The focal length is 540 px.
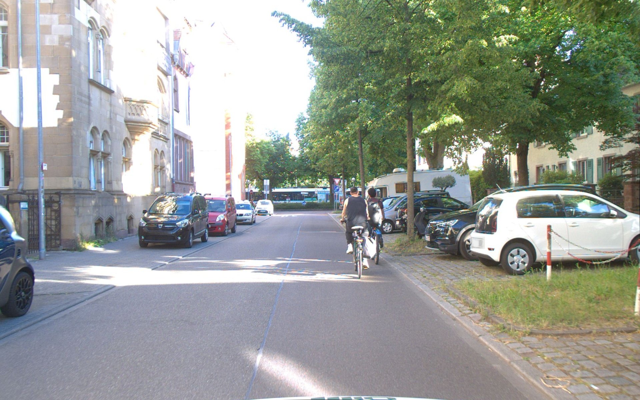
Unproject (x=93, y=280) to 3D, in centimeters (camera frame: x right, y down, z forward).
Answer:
(-452, 156, 1048)

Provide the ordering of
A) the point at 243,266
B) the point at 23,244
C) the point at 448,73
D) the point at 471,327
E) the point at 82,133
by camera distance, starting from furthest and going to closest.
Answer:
1. the point at 82,133
2. the point at 448,73
3. the point at 243,266
4. the point at 23,244
5. the point at 471,327

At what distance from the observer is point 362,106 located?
26495 millimetres

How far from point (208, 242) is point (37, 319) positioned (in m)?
13.3

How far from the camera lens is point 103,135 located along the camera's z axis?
19660mm

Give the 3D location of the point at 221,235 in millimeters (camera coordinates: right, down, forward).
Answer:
(-4886, 1730, 25457)

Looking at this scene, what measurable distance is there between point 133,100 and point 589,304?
19.3m

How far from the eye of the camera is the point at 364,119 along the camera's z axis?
26.2 meters

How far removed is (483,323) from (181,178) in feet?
91.6

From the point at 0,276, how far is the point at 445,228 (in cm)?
894

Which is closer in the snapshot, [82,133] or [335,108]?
[82,133]

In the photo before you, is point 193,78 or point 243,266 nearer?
point 243,266

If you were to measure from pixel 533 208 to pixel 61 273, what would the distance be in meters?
9.97

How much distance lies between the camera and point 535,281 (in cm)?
832

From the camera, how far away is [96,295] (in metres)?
9.14

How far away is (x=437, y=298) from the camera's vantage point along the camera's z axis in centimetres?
827

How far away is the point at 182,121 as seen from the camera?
3227 centimetres

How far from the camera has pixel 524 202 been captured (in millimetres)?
10202

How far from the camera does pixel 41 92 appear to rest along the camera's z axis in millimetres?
14337

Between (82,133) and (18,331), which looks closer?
(18,331)

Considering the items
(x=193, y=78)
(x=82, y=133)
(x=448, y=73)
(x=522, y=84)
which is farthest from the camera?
(x=193, y=78)

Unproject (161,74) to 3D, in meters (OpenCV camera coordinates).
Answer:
(-8.45, -6.00, 27.72)

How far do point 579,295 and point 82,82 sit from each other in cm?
1609
